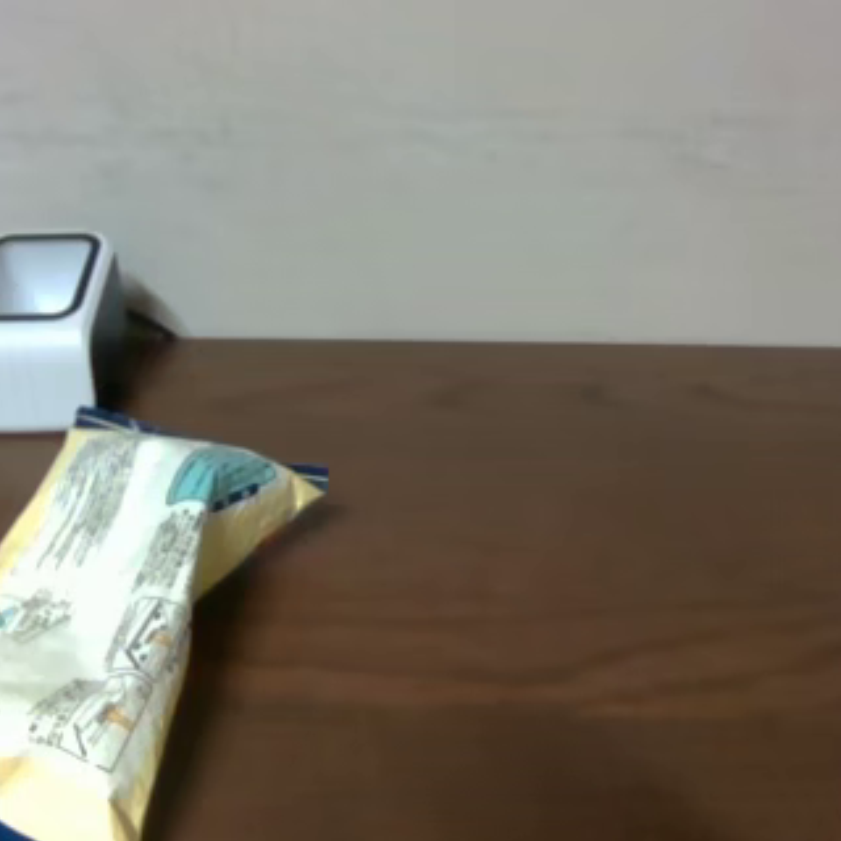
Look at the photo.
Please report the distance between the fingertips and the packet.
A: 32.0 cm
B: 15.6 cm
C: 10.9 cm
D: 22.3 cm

D

